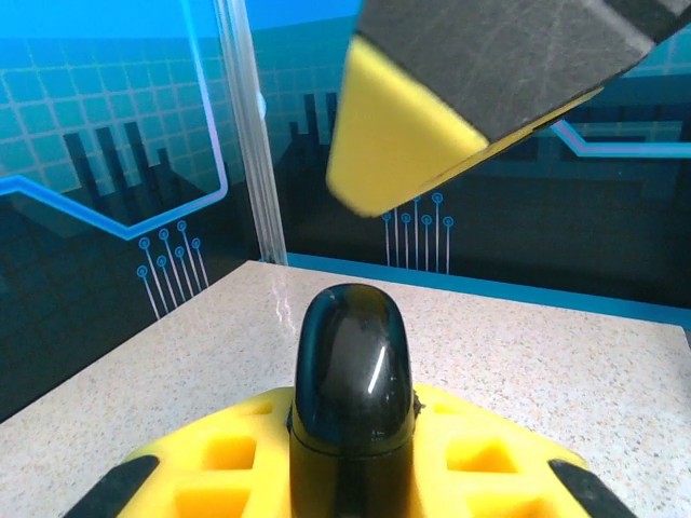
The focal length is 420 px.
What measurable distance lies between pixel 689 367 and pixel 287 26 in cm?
72.0

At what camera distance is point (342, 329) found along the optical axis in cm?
6.9

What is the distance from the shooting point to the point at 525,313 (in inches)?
22.97

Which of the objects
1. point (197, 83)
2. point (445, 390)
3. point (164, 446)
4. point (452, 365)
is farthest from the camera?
point (197, 83)

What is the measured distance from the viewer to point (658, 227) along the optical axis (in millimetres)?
548

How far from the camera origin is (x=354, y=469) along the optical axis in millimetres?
61

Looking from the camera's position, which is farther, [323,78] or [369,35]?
[323,78]

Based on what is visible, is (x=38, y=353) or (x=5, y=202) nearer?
(x=5, y=202)

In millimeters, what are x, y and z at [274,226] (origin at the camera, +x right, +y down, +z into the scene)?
(-142, -65, 848)

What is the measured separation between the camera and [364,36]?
0.276 feet

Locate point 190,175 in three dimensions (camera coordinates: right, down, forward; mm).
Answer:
(-256, -137, 693)

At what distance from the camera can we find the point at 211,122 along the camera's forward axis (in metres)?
0.716

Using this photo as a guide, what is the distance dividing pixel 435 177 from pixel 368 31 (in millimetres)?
33

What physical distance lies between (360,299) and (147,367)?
56.6 centimetres

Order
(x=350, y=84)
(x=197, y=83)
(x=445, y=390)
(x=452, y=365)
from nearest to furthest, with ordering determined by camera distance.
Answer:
(x=350, y=84), (x=445, y=390), (x=452, y=365), (x=197, y=83)

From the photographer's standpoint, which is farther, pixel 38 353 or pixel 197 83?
pixel 197 83

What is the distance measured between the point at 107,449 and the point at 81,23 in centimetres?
50.7

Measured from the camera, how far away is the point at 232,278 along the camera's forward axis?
775 mm

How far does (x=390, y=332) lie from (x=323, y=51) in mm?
689

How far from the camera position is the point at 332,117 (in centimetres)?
70.7

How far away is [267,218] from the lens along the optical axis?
83.9cm

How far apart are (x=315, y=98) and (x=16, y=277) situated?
496mm

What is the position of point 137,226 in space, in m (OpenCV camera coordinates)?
(-0.308, -0.048, 0.619)
